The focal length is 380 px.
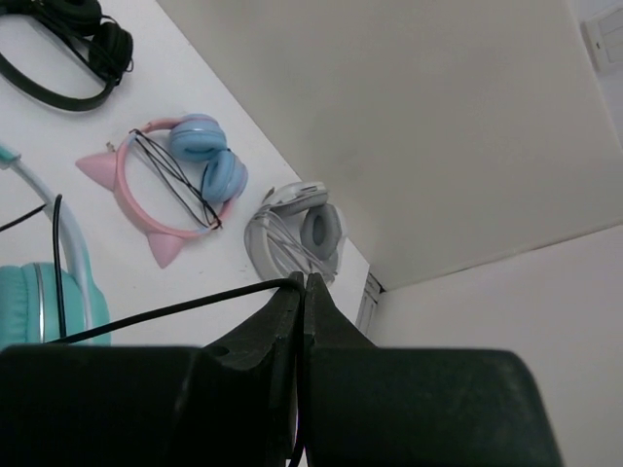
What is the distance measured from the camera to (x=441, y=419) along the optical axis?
30mm

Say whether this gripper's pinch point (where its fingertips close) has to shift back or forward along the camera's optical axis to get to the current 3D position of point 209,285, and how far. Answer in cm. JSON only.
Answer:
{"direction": "forward", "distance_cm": 42.0}

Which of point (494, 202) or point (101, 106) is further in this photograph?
point (494, 202)

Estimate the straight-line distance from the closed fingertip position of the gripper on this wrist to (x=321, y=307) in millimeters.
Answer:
47

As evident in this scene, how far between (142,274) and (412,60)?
530 mm

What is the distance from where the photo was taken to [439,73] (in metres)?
0.632

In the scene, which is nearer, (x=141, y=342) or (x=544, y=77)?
(x=141, y=342)

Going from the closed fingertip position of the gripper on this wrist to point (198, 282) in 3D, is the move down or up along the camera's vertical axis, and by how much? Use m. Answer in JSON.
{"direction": "down", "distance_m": 0.056}

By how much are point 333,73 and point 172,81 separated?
278 millimetres

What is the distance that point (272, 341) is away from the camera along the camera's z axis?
0.079m

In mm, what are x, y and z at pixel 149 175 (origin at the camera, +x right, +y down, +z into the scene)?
(-246, -80, 549)

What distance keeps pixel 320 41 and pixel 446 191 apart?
1.220 ft

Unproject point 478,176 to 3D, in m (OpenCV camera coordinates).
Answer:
(0.304, -0.104, 0.731)

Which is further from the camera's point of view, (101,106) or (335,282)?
(335,282)

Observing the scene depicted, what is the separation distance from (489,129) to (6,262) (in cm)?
71.3

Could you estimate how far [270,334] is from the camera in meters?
0.084

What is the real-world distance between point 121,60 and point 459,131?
553mm

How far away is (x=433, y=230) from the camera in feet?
2.760

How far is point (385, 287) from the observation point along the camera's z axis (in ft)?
3.279

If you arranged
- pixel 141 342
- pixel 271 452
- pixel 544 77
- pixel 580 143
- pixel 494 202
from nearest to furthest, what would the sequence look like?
1. pixel 271 452
2. pixel 141 342
3. pixel 544 77
4. pixel 580 143
5. pixel 494 202

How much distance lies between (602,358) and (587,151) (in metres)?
0.342

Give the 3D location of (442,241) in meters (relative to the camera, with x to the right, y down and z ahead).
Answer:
(0.274, 0.025, 0.856)

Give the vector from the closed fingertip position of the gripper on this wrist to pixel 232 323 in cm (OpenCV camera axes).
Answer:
(-12.7, 12.1, 42.8)

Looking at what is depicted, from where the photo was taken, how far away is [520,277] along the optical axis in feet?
2.566

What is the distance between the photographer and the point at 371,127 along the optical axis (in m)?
0.725

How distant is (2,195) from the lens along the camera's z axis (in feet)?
1.322

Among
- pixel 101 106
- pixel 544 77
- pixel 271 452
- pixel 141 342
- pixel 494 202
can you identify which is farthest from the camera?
pixel 494 202
